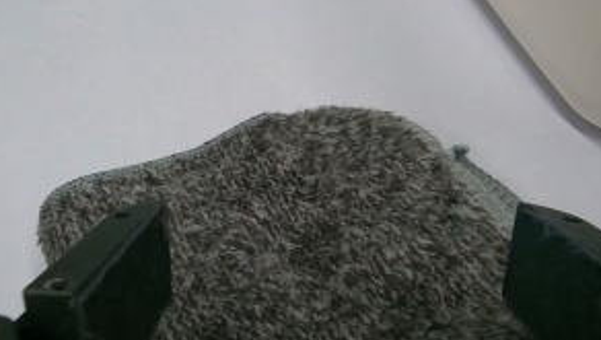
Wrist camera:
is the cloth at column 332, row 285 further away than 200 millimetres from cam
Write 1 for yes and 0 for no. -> 0
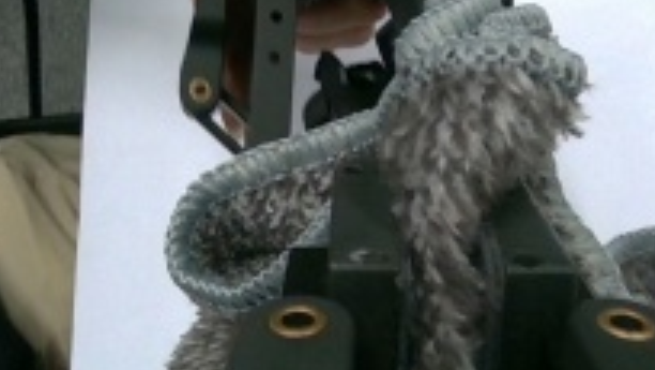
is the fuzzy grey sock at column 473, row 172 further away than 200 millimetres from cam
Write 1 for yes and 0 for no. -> 0
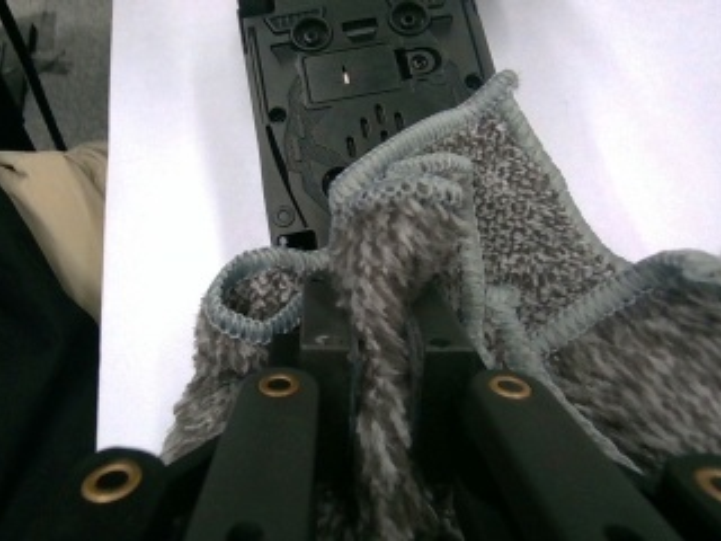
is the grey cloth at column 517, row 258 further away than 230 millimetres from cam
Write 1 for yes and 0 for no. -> 0
